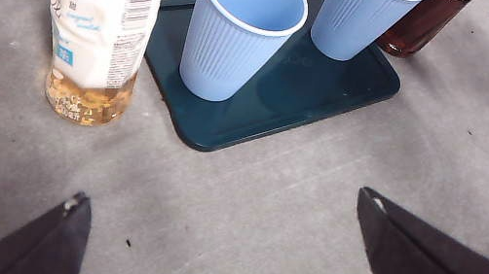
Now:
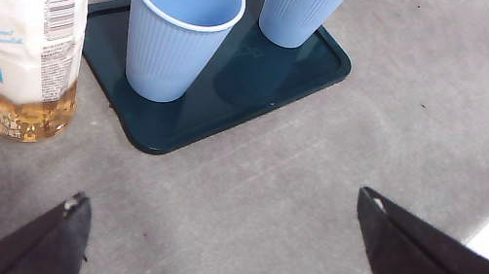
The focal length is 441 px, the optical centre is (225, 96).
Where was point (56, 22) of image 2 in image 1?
[133, 13]
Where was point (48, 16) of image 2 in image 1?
[127, 6]
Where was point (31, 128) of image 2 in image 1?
[89, 113]
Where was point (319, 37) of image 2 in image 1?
[370, 53]
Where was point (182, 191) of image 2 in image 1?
[224, 190]
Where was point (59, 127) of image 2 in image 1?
[115, 115]
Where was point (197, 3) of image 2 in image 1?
[257, 7]
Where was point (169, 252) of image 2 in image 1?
[208, 248]
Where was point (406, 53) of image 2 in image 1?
[456, 78]
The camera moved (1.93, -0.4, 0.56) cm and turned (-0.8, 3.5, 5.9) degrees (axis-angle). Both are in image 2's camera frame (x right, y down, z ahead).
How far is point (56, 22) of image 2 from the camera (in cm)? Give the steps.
Match in image 1: (133, 13)
Lens distortion: small
Without the rotation = (133, 13) rotated by (0.8, -3.5, -5.9) degrees = (96, 17)
Shift in x = 96 − 56 = 40 px
Pixels from centre = 96 − 225 = -129 px
Depth = (focal length × move right − pixels from centre × move ahead) ÷ shift = (441 × 1.93 − (-129) × 0.56) ÷ 40 = (851.13 − (-72.24)) ÷ 40 = 923.37 ÷ 40 = 23.1 cm
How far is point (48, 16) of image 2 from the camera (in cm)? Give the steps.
Match in image 1: (127, 6)
Lens distortion: small
Without the rotation = (127, 6) rotated by (0.8, -3.5, -5.9) degrees = (89, 10)
Shift in x = 89 − 48 = 41 px
Pixels from centre = 89 − 225 = -136 px
Depth = (focal length × move right − pixels from centre × move ahead) ÷ shift = (441 × 1.93 − (-136) × 0.56) ÷ 41 = (851.13 − (-76.16)) ÷ 41 = 927.29 ÷ 41 = 22.6 cm
